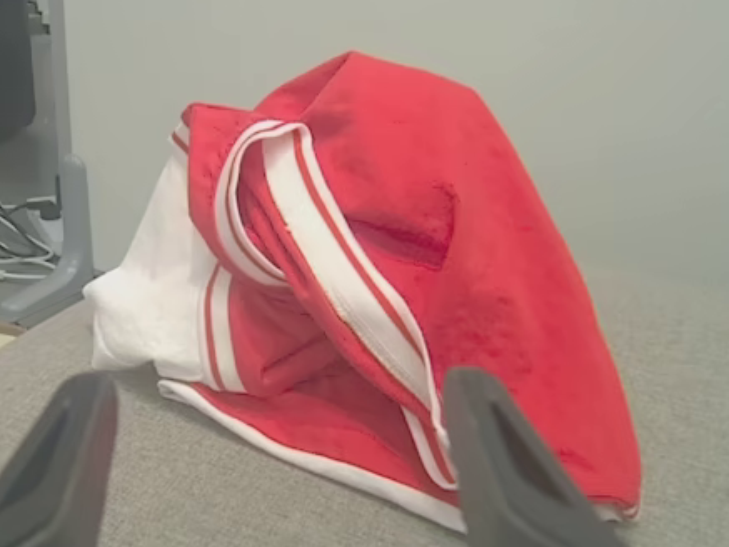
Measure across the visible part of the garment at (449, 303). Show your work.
Physical size ≈ 20.7 cm
Edge pixels: (157, 184), (616, 372)
Apparent size = √((616 − 157)² + (372 − 184)²) = 496 px
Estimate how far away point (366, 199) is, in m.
0.306
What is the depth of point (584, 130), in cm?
77.2
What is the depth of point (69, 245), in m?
1.176
